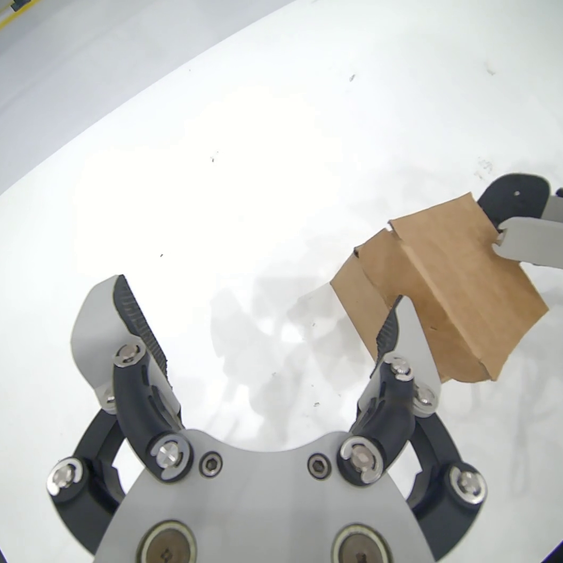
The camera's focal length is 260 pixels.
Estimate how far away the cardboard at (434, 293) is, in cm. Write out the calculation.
Physical size ≈ 8.3 cm
Opposite edges: (391, 229), (492, 380)
Size in the image = sqrt((492 - 391)^2 + (380 - 229)^2) = 182 px
Distance = focal length * physical size / size in the image = 260 * 8.3 / 182 = 11.9 cm
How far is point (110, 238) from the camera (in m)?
0.251
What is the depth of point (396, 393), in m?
0.079
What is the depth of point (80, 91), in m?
1.205
